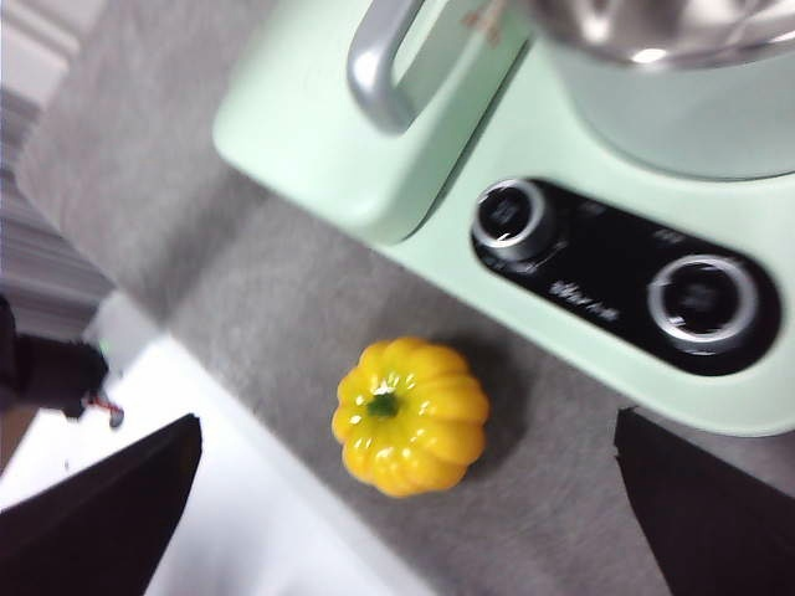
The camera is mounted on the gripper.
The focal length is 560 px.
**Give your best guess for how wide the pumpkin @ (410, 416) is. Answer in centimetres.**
about 8.0 cm

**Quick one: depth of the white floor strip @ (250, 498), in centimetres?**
about 37.3 cm

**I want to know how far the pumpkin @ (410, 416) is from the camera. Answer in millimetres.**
about 270 mm

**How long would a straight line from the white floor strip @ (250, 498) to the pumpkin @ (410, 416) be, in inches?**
about 6.5 in

